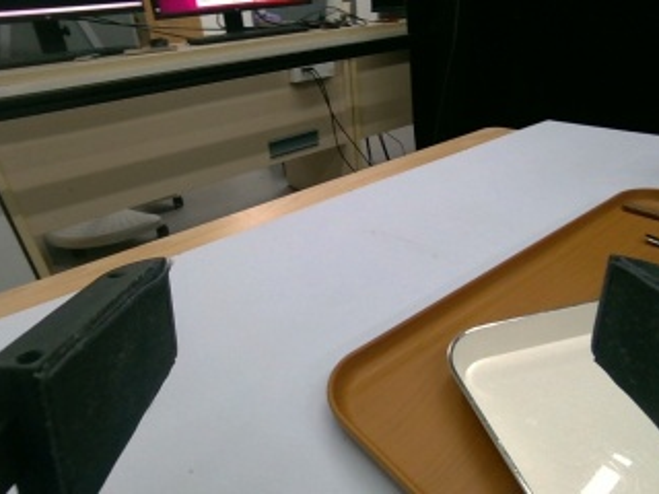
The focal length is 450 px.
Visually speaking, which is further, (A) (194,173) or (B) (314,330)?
(A) (194,173)

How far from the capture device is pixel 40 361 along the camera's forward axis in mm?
57

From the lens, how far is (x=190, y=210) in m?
2.11

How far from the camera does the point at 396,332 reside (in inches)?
10.55

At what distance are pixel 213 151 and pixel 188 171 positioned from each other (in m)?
0.10

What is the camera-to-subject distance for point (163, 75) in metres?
1.01

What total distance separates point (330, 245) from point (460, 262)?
0.11m

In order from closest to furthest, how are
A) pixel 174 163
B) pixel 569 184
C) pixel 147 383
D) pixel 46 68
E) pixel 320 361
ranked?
1. pixel 147 383
2. pixel 320 361
3. pixel 569 184
4. pixel 46 68
5. pixel 174 163

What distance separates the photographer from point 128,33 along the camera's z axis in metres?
1.68

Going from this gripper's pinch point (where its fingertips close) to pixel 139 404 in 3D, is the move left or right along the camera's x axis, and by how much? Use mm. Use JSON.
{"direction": "left", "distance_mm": 45}

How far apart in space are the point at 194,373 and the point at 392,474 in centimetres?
13.7

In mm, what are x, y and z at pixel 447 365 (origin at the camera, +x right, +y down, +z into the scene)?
(61, 62, 231)

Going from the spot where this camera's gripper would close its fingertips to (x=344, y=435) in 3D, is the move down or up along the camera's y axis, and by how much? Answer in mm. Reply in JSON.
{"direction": "down", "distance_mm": 86}

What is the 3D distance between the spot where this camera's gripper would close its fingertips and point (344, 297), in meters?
0.21

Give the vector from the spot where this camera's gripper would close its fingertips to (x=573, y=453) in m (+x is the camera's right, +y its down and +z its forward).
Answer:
(0.097, 0.084, 0.082)

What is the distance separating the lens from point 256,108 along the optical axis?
4.792 ft

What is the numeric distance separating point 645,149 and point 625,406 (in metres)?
0.45

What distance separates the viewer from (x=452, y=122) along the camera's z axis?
1499 millimetres

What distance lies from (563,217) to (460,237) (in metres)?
0.10

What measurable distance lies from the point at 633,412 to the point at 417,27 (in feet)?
4.60

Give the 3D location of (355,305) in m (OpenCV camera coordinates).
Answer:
(0.018, 0.041, 0.316)

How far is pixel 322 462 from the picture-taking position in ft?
0.68

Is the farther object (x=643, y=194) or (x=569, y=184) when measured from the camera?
(x=569, y=184)

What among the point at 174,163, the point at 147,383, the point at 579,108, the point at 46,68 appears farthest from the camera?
the point at 174,163

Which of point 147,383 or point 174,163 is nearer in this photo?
point 147,383

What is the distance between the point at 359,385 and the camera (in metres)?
0.24

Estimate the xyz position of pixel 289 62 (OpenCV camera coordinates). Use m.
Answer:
(-0.106, -0.485, 1.175)
